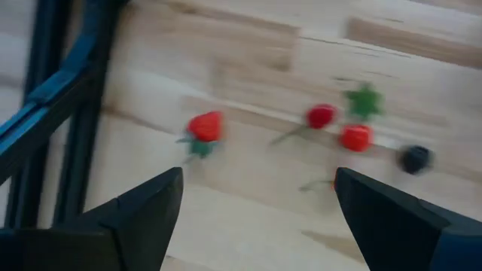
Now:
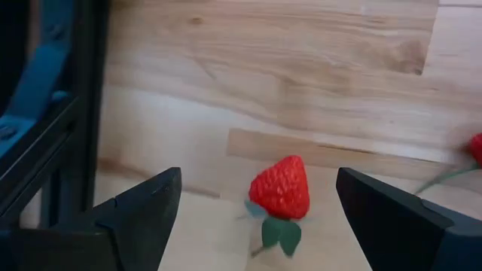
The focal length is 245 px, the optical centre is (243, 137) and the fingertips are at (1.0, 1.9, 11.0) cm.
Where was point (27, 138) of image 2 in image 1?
[71, 83]
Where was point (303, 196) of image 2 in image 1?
[217, 131]
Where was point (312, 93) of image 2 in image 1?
[230, 78]
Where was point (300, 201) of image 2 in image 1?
[214, 133]
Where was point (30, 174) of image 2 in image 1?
[67, 105]
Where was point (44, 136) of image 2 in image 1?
[76, 86]
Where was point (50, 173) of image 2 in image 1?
[77, 107]
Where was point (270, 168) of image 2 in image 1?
[201, 116]
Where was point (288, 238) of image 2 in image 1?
[205, 151]
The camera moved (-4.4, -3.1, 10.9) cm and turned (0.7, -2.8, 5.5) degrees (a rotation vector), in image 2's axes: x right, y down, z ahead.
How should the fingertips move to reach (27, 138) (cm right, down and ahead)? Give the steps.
Same point in image 1: (71, 83)
Lens distortion: small
Without the rotation = (71, 83) rotated by (-0.7, 2.8, -5.5) degrees = (85, 103)
Disparity in x = 85 − 27 = 58 px
Pixels from centre = 85 − 243 = -158 px
Depth = (focal length × move right − pixels from centre × move ahead) / disparity = (245 × (-4.4) − (-158) × 10.9) / 58 = (-1078 − (-1722.2)) / 58 = 644.2 / 58 = 11.1 cm
Right of the camera = (x − centre x) × depth / focal length = (27 − 243) × 11.1 / 245 = -9.8 cm
Down from the camera = (y − centre y) × depth / focal length = (138 − 137) × 11.1 / 245 = 0.0 cm
From the fingertips = (right, down, depth) − fingertips = (-9.8, 0.0, 11.1) − (1.0, 1.9, 11.0) = (-10.8, -1.9, 0.1) cm
Between the fingers? no
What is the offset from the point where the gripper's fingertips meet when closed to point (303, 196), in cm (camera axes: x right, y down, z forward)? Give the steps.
Same point in image 1: (217, 131)
Lens distortion: small
Without the rotation = (217, 131) rotated by (-0.7, 2.8, -5.5) degrees = (229, 136)
Disparity in x = 229 − 303 = -74 px
Pixels from centre = 229 − 243 = -14 px
Depth = (focal length × move right − pixels from centre × move ahead) / disparity = (245 × (-4.4) − (-14) × 10.9) / (-74) = (-1078 − (-152.6)) / (-74) = -925.4 / (-74) = 12.5 cm
Right of the camera = (x − centre x) × depth / focal length = (303 − 243) × 12.5 / 245 = 3.1 cm
Down from the camera = (y − centre y) × depth / focal length = (196 − 137) × 12.5 / 245 = 3.0 cm
From the fingertips = (right, down, depth) − fingertips = (3.1, 3.0, 12.5) − (1.0, 1.9, 11.0) = (2.1, 1.1, 1.5) cm
Between the fingers? maybe
